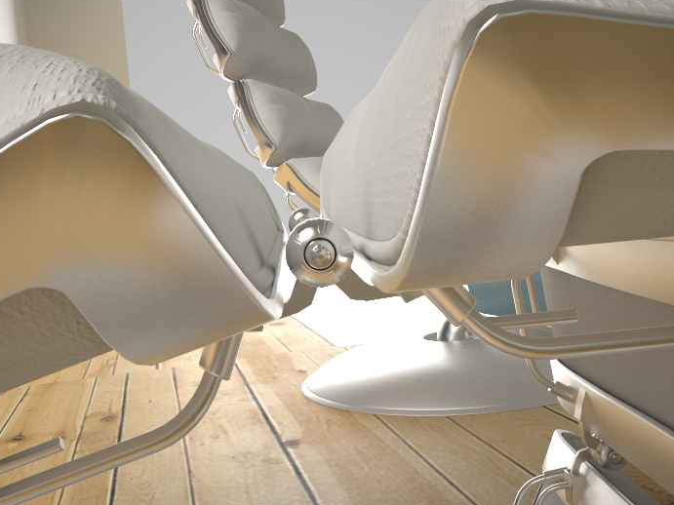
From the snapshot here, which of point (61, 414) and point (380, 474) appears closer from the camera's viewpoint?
point (380, 474)

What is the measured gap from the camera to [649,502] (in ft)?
1.75

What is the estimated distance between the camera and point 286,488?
101 centimetres

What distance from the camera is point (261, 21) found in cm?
140

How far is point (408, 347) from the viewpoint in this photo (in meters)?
1.48

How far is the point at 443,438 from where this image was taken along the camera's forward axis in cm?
116

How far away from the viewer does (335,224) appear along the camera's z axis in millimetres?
250

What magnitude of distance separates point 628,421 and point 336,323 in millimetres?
1774

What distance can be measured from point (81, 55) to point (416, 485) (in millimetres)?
6179

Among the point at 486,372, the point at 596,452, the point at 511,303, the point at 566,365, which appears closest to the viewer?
the point at 596,452

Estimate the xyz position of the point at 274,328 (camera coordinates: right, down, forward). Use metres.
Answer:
(-0.16, 0.20, 2.26)

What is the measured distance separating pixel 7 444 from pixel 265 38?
76cm

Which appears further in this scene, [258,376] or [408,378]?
[258,376]

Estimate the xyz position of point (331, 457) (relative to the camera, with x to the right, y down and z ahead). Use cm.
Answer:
(-1, 26, 112)

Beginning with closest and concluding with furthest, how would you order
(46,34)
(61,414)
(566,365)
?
(566,365) → (61,414) → (46,34)

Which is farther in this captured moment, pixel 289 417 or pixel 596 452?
pixel 289 417

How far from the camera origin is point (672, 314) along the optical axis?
0.41m

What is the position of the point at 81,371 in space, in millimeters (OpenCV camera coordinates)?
(-557, 260, 1882)

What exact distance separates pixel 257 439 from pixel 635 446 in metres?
0.82

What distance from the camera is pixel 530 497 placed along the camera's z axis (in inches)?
36.4

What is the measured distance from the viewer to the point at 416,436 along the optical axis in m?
1.18

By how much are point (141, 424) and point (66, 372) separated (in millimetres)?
588

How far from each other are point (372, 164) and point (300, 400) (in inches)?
48.3
